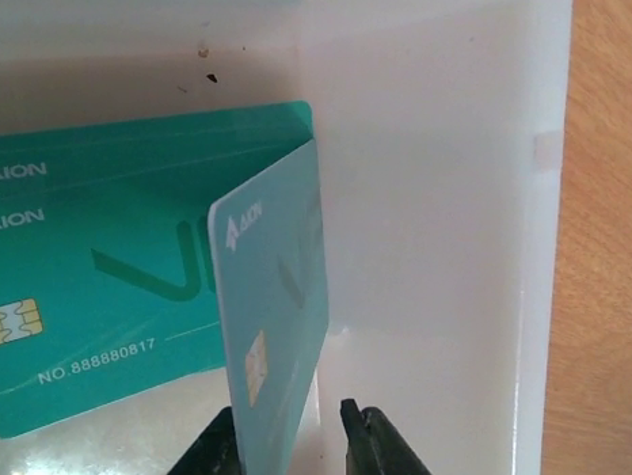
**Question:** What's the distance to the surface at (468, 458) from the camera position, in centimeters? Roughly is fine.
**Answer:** about 12 centimeters

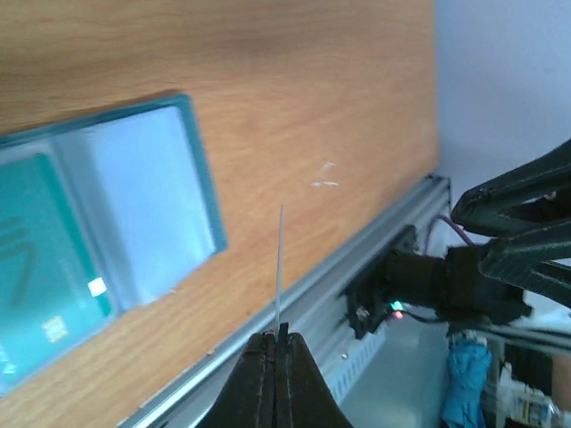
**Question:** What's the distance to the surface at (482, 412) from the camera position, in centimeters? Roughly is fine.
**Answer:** about 77 centimeters

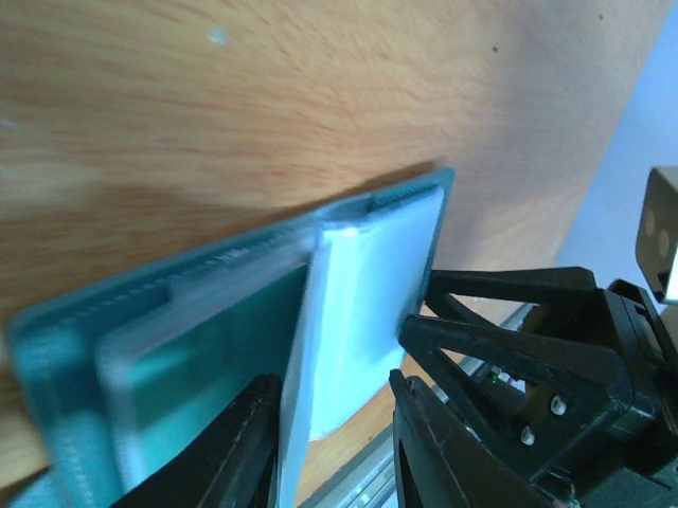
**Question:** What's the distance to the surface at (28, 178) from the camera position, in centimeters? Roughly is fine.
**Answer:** about 6 centimeters

